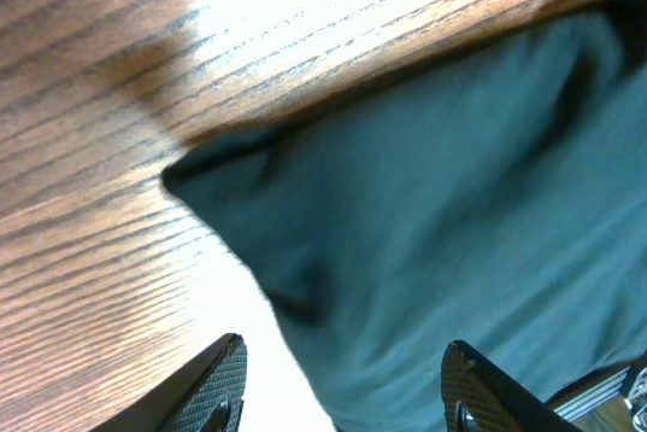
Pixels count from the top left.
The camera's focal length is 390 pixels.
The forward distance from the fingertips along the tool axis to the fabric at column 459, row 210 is 0.08 m.
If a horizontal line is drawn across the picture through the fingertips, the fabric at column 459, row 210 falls above it.
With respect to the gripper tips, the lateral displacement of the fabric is 0.05 m to the right.
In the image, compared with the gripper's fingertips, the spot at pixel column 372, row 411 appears lower.
